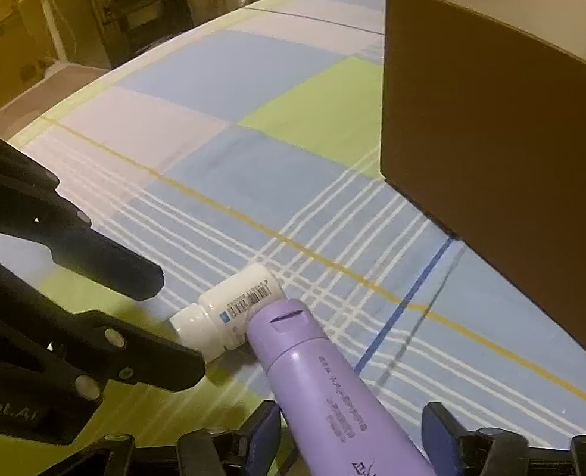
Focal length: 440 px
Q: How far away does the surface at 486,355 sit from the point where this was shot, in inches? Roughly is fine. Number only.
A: 7
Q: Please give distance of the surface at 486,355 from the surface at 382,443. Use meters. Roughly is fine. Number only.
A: 0.09
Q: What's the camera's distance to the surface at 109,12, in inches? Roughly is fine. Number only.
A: 68
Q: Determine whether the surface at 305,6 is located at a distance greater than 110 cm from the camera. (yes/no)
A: No
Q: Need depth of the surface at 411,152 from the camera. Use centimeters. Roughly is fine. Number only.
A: 23
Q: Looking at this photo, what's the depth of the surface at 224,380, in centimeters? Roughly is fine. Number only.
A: 18
